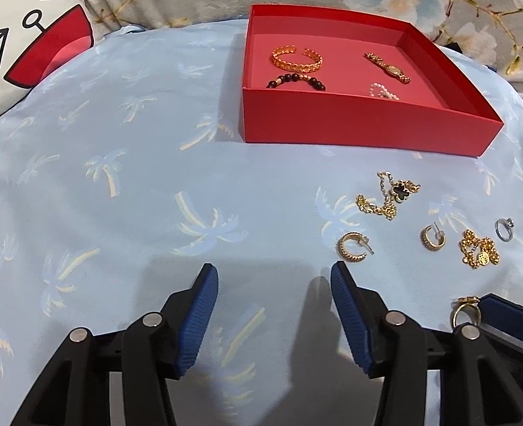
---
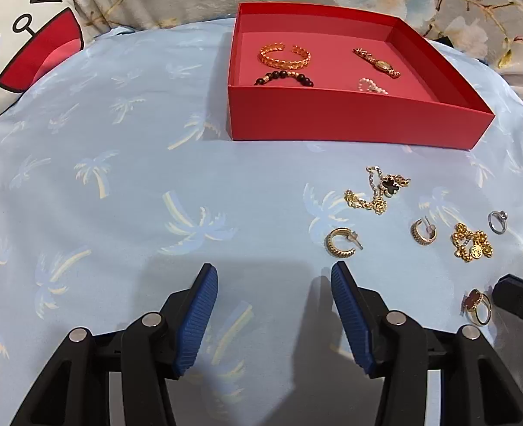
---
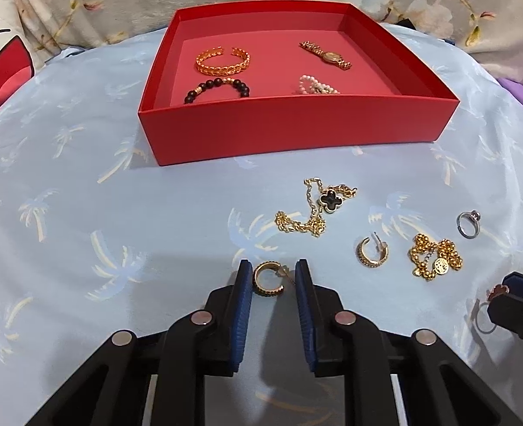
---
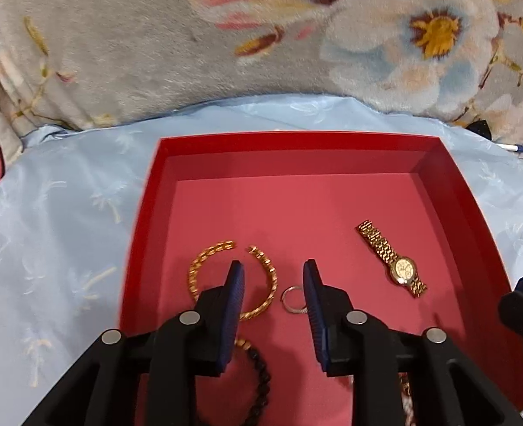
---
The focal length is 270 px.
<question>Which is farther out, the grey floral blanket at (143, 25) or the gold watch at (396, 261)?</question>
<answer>The grey floral blanket.</answer>
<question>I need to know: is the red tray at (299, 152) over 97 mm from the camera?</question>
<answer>Yep.</answer>
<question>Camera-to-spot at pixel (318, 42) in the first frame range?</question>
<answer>308 mm.</answer>
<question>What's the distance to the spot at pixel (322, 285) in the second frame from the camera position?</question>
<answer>129 mm.</answer>
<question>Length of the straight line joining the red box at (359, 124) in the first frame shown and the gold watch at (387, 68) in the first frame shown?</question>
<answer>167 mm.</answer>
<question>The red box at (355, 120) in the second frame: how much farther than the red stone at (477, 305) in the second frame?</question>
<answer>69 mm.</answer>
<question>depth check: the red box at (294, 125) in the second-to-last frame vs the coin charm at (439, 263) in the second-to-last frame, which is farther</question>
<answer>The red box.</answer>
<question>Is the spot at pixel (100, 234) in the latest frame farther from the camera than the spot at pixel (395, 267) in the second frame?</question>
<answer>Yep.</answer>
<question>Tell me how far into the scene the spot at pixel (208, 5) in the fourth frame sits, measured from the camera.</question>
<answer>200 mm.</answer>
